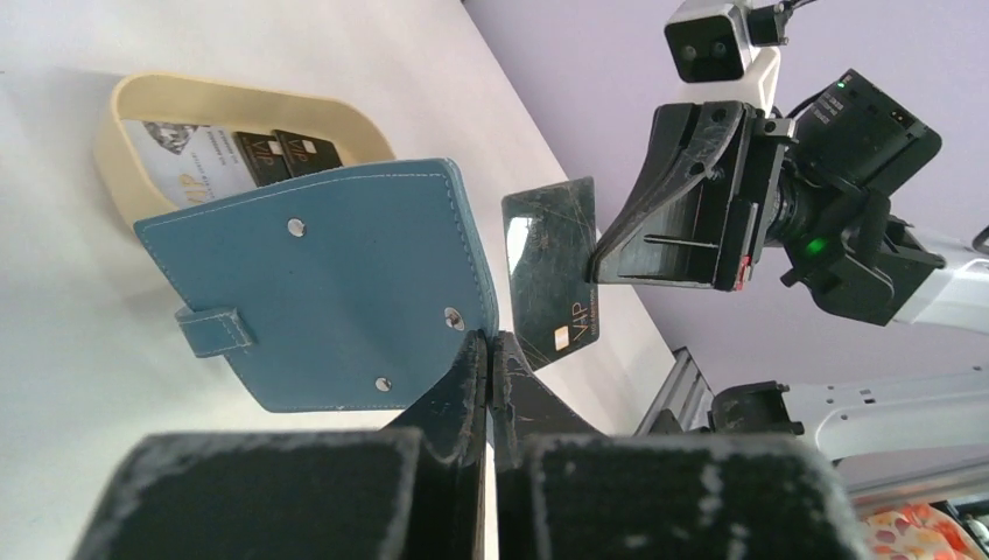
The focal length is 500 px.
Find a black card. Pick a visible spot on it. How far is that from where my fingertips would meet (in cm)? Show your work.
Where the fingertips would meet: pixel (491, 341), depth: about 14.9 cm
Black card: pixel (552, 266), depth: about 23.1 cm
Ahead = object depth - fingertip depth = 23.1 - 14.9 = 8.2 cm
Right of the fingertips: about 2.7 cm
Down from the fingertips: about -2.5 cm
Straight-line distance = sqrt(ahead^2 + right^2 + down^2) = sqrt(8.2^2 + 2.7^2 + (-2.5)^2) = 9.0 cm
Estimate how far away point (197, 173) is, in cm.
29.4
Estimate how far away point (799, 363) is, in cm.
75.4
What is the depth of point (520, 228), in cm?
21.5
